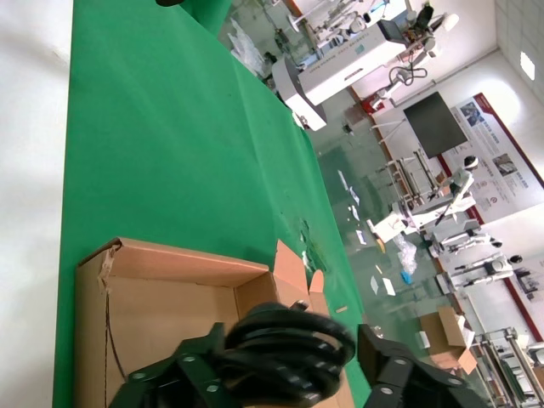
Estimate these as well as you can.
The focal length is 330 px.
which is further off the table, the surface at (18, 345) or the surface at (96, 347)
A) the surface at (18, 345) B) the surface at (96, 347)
B) the surface at (96, 347)
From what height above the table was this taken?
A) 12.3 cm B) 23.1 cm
B) 23.1 cm
